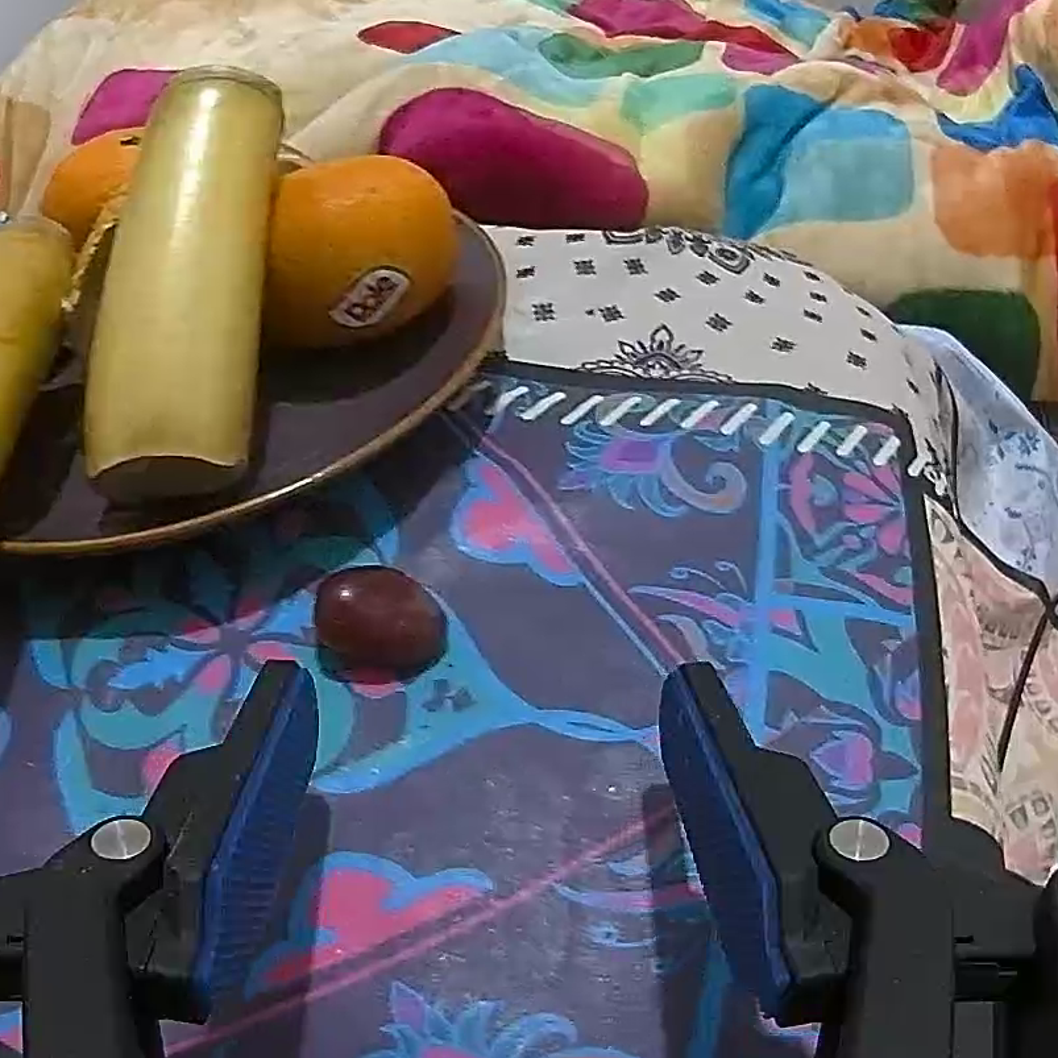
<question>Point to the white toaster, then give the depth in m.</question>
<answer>Not visible</answer>
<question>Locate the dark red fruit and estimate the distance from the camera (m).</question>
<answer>(x=377, y=622), 0.15 m</answer>
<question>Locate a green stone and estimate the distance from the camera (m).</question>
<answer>No green stone in view</answer>
